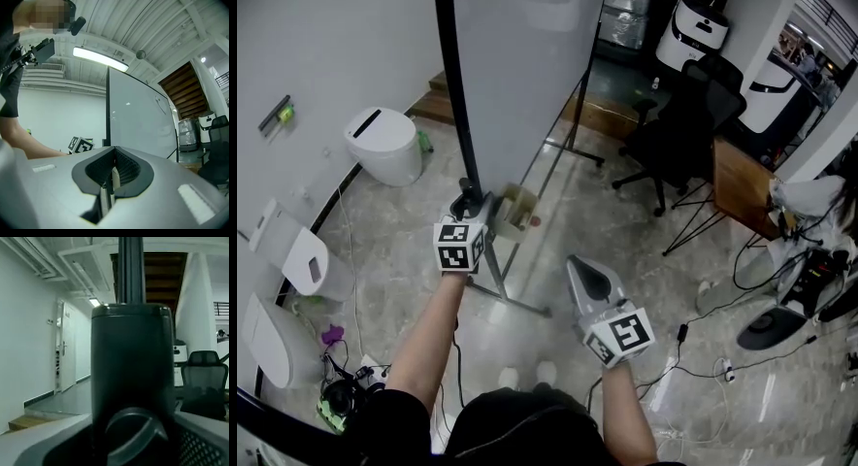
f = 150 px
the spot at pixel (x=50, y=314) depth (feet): 9
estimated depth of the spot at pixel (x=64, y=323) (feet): 11
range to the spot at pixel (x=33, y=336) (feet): 8
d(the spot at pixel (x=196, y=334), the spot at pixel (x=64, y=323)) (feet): 9
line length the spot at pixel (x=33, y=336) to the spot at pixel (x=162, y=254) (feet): 8
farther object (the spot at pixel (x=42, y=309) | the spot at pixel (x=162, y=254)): spot at pixel (x=42, y=309)
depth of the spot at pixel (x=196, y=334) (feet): 7
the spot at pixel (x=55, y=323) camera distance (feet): 10
